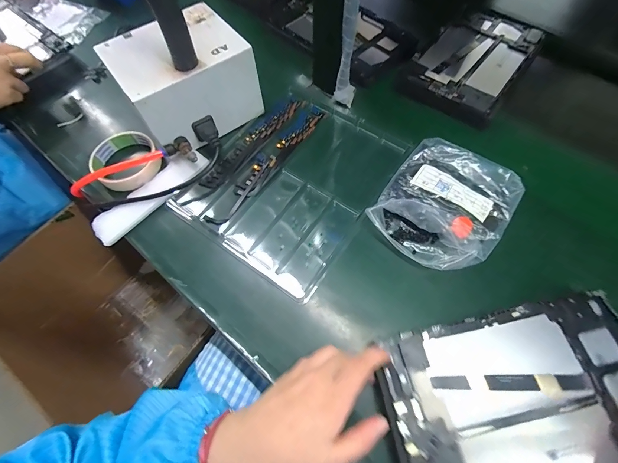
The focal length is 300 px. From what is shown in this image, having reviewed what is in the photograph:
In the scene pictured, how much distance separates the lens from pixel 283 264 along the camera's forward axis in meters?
0.346

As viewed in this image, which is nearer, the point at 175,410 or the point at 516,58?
the point at 175,410

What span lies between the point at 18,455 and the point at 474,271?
18.18 inches

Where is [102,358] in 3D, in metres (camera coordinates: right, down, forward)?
(-0.510, 0.314, 0.736)

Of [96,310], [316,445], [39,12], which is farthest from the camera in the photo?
[96,310]

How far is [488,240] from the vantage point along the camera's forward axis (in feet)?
1.153

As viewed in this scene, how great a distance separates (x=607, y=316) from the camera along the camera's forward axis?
293 mm

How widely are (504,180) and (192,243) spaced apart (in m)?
0.399

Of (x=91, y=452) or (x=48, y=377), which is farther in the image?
(x=48, y=377)

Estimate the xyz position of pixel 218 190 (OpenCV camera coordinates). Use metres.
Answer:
(-0.117, -0.053, 0.388)

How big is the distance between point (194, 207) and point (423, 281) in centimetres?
31.9

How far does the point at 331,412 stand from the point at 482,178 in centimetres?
33.7

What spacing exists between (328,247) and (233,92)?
0.241 metres

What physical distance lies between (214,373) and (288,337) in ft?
0.544

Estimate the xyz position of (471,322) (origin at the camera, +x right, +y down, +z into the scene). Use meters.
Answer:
(0.159, 0.089, 0.292)

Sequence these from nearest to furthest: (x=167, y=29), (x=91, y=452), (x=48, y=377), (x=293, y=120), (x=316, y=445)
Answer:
(x=316, y=445) < (x=91, y=452) < (x=167, y=29) < (x=293, y=120) < (x=48, y=377)

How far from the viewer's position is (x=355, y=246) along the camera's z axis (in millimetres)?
356

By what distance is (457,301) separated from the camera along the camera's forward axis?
32.3 cm

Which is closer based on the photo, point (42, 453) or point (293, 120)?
point (42, 453)

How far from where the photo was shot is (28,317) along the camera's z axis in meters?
0.634

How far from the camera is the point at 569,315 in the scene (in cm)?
29.4

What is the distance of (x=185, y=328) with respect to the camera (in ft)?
2.468

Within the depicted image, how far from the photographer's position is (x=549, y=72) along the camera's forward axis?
1187mm
